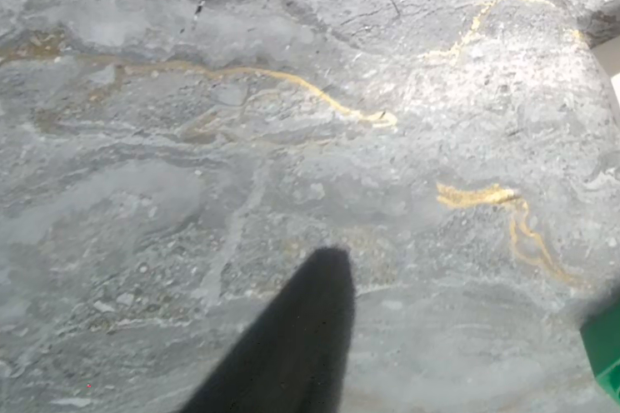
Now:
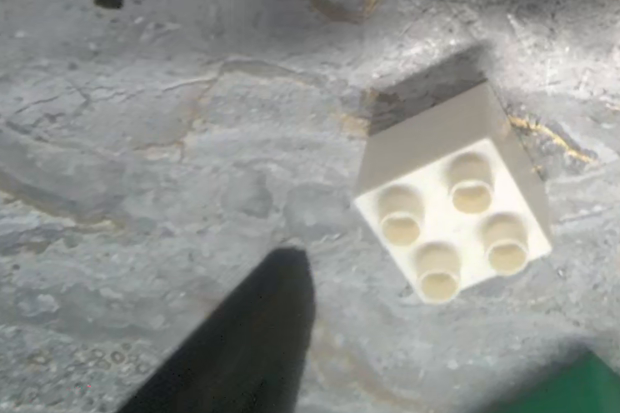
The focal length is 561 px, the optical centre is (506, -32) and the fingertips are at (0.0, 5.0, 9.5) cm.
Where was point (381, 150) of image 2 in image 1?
[611, 53]
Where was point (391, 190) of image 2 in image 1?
out of view
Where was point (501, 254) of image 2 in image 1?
out of view
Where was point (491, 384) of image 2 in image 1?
out of view
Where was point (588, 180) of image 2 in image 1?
out of view
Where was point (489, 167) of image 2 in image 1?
out of view
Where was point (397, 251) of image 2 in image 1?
out of view
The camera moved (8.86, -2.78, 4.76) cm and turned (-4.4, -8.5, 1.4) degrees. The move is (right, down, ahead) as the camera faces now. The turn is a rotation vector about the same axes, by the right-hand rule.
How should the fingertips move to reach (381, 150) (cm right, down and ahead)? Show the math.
Match in image 1: (611, 53)
Lens distortion: small
With the camera's turn undone = (611, 53) rotated by (4.4, 8.5, -1.4) degrees = (701, 8)
Shift in x = 701 - 381 = 320 px
Pixels from centre = 701 - 506 = 195 px
Depth = (focal length * move right - pixels from centre * move ahead) / shift = (561 * 8.86 - 195 * 4.76) / 320 = (4970.46 - 928.2) / 320 = 4042.26 / 320 = 12.6 cm
Right of the camera ~ -2.8 cm
Down from the camera ~ 3.8 cm
Offset = (right, down, depth) - fingertips = (-2.8, 3.8, 12.6) - (0.0, 5.0, 9.5) = (-2.8, -1.2, 3.1) cm
Between the fingers? no
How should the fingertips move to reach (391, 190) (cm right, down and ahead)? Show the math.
Match in image 1: out of view, so can't triangulate
Depth by eye ~ 11.6 cm
Right of the camera ~ -2.4 cm
Down from the camera ~ 4.3 cm
Offset = (right, down, depth) - fingertips = (-2.4, 4.3, 11.6) - (0.0, 5.0, 9.5) = (-2.4, -0.7, 2.1) cm
Between the fingers? no
